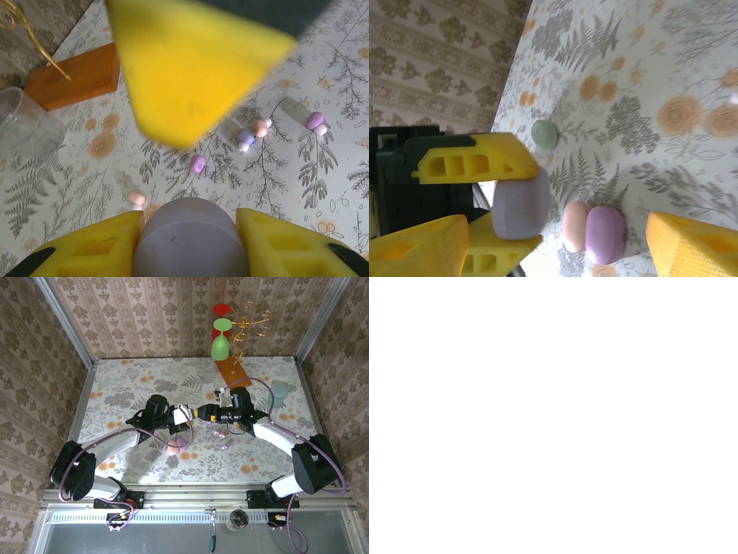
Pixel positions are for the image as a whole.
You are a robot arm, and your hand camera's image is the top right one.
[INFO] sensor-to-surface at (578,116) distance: 34.8 centimeters
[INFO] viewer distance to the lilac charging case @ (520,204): 11.7 centimeters
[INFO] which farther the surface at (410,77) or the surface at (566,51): the surface at (410,77)
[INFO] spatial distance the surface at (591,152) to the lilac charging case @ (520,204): 20.5 centimeters
